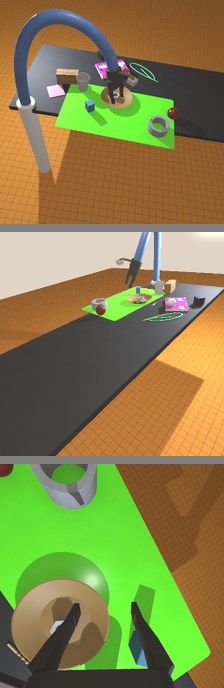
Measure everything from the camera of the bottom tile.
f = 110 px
The roll of tape — how much sideways and how much up or down to line up, in cm? Answer: 5.8 cm left, then 14.6 cm up
How much distance separates the camera from the plate, in cm? Answer: roughly 22.3 cm
What left/right and up/down correction puts the block dead ahead of the jaws, in cm? Answer: 5.7 cm right, then 11.8 cm down
